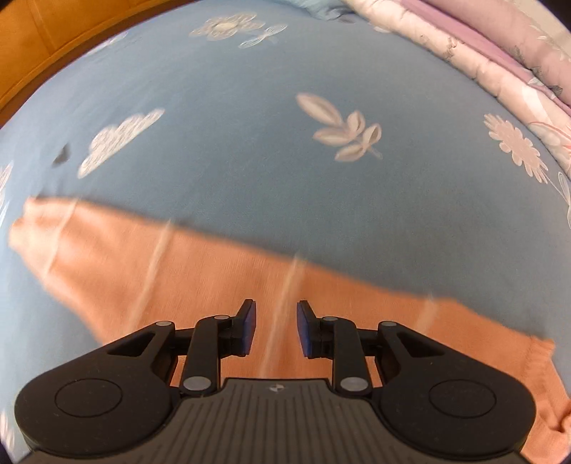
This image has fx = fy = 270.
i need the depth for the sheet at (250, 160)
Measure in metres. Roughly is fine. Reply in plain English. Along the camera's viewing axis, the sheet at (250, 160) is 0.26 m out.
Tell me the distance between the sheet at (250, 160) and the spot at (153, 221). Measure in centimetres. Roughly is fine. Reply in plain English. The actual distance between the sheet at (250, 160) and the spot at (153, 221) is close to 11 cm.
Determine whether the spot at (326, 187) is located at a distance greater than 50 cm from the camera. no
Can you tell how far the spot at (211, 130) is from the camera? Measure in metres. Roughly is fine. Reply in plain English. Measured from the camera, the spot at (211, 130) is 0.28 m away.
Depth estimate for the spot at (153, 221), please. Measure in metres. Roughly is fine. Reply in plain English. The depth of the spot at (153, 221) is 0.23 m.
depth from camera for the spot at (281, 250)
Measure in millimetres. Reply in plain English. The range from the camera to the spot at (281, 250) is 218 mm.
